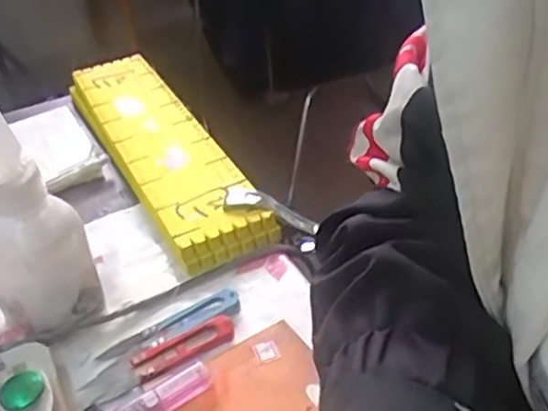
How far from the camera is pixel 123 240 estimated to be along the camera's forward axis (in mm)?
525

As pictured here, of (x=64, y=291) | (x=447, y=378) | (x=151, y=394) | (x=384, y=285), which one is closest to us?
(x=447, y=378)

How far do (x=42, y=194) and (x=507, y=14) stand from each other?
0.30 metres

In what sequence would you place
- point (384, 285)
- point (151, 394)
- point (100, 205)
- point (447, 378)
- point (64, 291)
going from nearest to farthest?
point (447, 378) → point (384, 285) → point (151, 394) → point (64, 291) → point (100, 205)

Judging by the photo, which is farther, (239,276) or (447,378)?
(239,276)

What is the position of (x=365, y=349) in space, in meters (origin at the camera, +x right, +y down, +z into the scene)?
(0.037, 0.058, 0.261)

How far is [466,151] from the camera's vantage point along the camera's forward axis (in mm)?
222

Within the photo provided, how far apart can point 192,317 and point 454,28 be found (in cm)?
29.7

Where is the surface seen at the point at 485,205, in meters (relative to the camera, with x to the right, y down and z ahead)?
(0.077, 0.000, 0.235)

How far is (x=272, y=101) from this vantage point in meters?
1.98

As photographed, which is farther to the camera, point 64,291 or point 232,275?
point 232,275

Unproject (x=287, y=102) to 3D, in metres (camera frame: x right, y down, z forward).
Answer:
(0.040, -0.298, 1.889)

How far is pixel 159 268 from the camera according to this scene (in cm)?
49.6

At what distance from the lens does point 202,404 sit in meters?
0.39

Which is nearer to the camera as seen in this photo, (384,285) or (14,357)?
(384,285)

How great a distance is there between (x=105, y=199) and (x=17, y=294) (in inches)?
6.99

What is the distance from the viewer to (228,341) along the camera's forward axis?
430 millimetres

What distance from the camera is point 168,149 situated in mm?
582

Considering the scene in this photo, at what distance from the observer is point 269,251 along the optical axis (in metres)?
0.50

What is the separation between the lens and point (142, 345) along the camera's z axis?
43.2 centimetres

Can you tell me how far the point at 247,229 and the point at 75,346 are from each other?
0.15 m

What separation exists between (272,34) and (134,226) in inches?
34.45

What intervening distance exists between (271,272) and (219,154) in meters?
0.14
